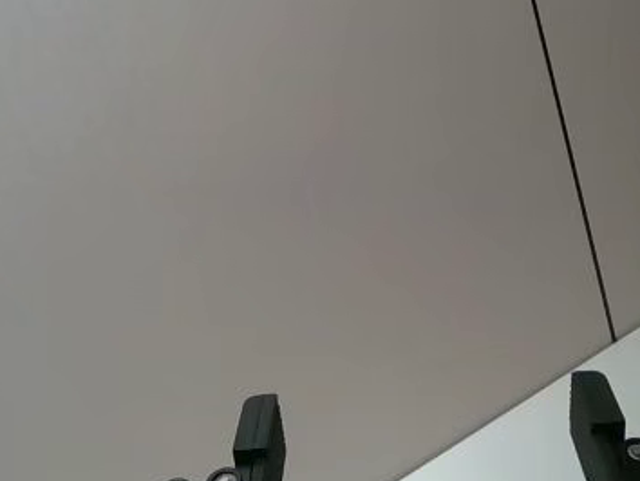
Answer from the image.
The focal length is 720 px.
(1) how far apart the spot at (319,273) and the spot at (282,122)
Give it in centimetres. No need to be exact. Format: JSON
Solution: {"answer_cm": 11}
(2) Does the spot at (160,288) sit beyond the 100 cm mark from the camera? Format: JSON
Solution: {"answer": false}
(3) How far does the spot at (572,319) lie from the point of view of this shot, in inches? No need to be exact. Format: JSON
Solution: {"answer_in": 23}
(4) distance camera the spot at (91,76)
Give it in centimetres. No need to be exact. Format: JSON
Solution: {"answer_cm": 42}
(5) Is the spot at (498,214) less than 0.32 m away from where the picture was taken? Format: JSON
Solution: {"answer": false}
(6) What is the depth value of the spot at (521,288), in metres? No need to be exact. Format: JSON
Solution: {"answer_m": 0.56}
